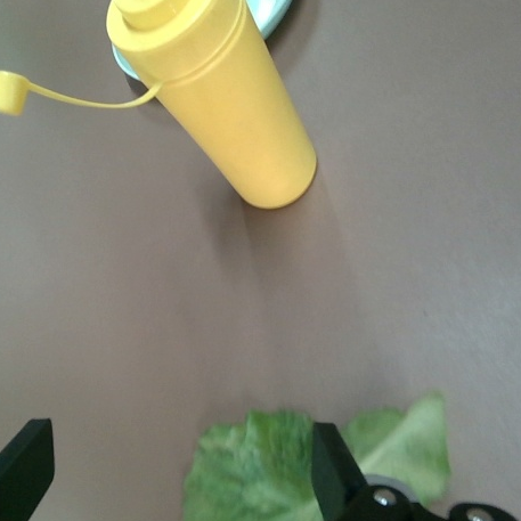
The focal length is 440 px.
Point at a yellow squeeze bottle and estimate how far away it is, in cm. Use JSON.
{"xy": [198, 49], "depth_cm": 18.4}
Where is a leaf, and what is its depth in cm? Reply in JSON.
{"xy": [391, 442], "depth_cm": 21.8}
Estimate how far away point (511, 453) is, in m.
0.218
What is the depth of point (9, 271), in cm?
44.2
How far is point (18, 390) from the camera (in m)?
0.384
